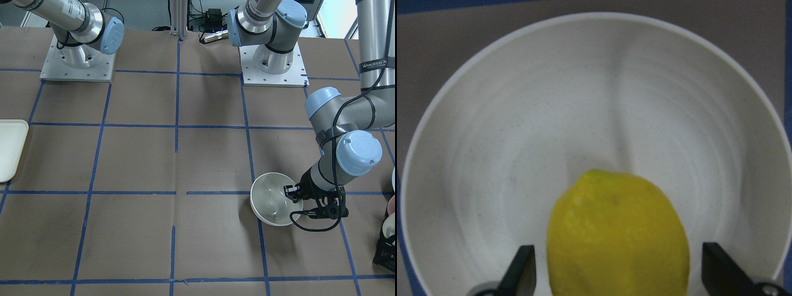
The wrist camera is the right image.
Could you tell me how far apart the lemon at column 618, row 237 and the surface at column 748, row 136 really are? Reply in plain English.

I get 8.9 cm.

Between the lemon at column 618, row 237 and the surface at column 537, row 169, which is further from where the shot was taken? Reply in plain English.

The surface at column 537, row 169 lies farther out.

Depth estimate for the surface at column 596, row 222, please. Reply in plain English.

That's 11.8 cm.

The surface at column 712, row 195 is how far from the surface at column 764, row 156? Reply in plain English.

Best guess: 3.5 cm.

How far back from the lens is the surface at column 535, row 236? Reply in plain English.

Roughly 16.9 cm from the viewpoint.

